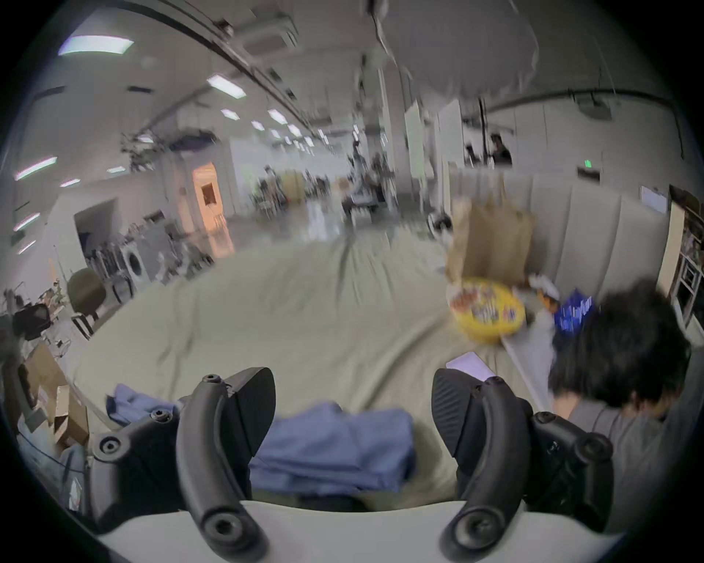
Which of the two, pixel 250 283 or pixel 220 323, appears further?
pixel 250 283

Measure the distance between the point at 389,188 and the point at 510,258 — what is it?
4277mm

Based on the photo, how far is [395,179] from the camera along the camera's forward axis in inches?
153.22

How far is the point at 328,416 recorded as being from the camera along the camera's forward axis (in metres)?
0.257

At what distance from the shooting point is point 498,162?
284.6cm

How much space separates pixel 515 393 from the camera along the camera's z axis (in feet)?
0.863

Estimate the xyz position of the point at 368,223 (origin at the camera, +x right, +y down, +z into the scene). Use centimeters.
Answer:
(28.6, -100.1, 349.3)

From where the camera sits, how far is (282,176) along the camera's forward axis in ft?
20.849

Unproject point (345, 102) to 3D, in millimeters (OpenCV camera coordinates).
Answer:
(-236, -6219, 5464)

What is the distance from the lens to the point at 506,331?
0.340 m

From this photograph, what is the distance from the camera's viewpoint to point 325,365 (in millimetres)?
395

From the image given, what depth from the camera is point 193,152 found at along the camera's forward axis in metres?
5.106

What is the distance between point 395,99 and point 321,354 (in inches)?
262.25

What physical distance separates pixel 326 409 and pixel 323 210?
535.6 centimetres

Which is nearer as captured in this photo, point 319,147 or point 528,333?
point 528,333

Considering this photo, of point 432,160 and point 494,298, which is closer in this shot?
point 494,298

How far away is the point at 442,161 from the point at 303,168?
5.014 metres

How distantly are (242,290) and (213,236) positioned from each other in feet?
18.379

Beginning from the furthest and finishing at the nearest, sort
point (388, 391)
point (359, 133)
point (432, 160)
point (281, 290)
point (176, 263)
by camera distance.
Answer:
point (359, 133), point (432, 160), point (176, 263), point (281, 290), point (388, 391)

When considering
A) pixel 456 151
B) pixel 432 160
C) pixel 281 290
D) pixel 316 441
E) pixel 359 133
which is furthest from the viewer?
pixel 359 133

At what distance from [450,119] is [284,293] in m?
3.121

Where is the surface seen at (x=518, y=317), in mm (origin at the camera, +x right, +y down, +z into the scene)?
(358, 76, 354)

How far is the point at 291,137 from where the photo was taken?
5862 millimetres
